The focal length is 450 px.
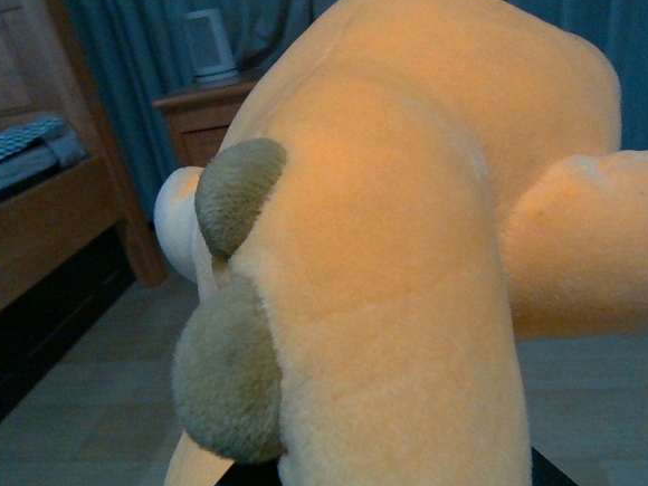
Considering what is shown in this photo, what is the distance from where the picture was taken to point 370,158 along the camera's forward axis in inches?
2.64

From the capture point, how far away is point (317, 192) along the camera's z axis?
6.4cm

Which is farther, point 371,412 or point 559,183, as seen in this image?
point 559,183

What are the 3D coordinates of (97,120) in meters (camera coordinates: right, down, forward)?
(-0.609, -0.331, 1.198)

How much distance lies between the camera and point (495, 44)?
10.8 cm

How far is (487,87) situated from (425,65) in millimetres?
15

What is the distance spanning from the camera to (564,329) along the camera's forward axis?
0.338 ft

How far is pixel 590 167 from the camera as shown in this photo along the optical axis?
0.327ft

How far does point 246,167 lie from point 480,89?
0.061m

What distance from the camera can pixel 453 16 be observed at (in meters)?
0.111

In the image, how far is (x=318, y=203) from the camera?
0.063 m

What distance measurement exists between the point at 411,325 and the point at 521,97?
0.069 m

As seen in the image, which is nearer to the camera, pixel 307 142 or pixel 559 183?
pixel 307 142

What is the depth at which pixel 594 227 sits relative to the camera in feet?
0.304

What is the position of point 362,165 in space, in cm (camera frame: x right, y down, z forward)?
(0.6, -1.1, 6.6)

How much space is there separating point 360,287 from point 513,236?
0.052 metres

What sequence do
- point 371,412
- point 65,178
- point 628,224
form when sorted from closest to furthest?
1. point 371,412
2. point 628,224
3. point 65,178

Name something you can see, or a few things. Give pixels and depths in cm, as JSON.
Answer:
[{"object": "orange-yellow plush toy", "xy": [409, 237], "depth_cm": 6.4}]
